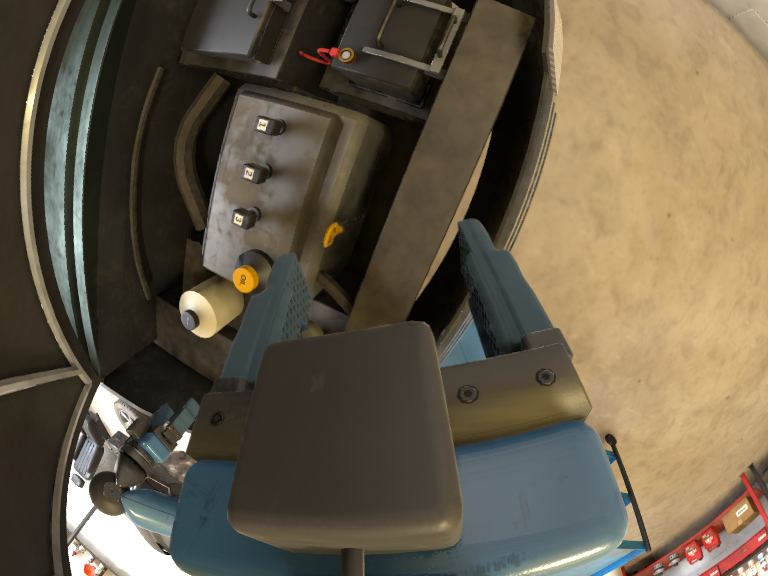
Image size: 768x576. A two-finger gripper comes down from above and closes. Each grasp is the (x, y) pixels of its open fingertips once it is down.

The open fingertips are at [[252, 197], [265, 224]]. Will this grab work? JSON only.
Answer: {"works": false, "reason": "slips"}

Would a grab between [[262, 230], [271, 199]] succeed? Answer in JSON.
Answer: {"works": false, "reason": "misses"}

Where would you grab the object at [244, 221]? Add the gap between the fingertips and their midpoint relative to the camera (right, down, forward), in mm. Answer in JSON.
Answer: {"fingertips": [[246, 231], [249, 201]], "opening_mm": 68, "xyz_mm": [-290, -152, 659]}

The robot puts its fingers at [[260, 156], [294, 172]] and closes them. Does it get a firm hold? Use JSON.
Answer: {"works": false, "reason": "slips"}

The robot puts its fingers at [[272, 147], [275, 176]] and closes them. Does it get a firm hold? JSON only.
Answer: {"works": false, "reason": "slips"}

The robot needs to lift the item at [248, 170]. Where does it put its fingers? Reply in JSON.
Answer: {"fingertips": [[256, 156], [260, 187]]}

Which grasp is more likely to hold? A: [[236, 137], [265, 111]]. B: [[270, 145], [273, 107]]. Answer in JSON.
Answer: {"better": "B", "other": "slips"}

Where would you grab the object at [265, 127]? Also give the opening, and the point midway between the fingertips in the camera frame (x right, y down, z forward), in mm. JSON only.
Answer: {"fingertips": [[268, 138], [276, 113]], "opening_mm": 53, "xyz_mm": [-220, -318, 577]}

